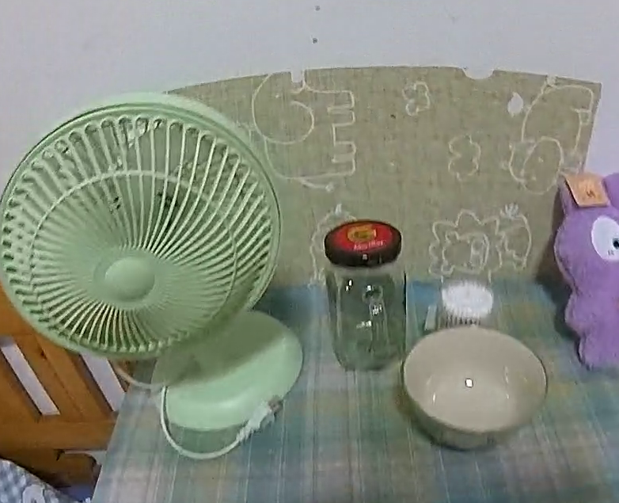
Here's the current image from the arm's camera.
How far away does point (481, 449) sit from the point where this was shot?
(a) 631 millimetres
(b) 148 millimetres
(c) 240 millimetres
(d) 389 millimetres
(d) 389 millimetres
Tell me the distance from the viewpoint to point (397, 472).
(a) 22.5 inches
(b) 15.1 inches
(b) 15.1 inches
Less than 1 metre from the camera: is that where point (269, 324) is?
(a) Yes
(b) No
(a) Yes
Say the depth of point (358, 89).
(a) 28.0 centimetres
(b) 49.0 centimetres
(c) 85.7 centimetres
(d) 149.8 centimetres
(b) 49.0 centimetres
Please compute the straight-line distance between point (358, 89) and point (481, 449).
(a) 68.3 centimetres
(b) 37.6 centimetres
(b) 37.6 centimetres
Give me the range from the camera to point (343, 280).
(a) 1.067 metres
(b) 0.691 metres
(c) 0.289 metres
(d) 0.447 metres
(d) 0.447 metres
